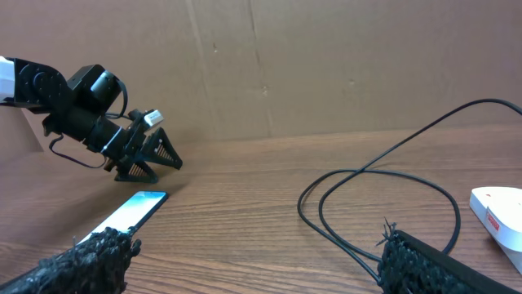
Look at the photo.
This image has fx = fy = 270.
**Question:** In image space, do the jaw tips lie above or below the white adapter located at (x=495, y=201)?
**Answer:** below

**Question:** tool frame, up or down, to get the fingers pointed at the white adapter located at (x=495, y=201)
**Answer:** down

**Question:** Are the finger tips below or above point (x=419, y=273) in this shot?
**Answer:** above

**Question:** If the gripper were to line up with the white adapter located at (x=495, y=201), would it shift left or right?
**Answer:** right

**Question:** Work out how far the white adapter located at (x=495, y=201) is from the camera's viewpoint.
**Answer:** 11.6 inches

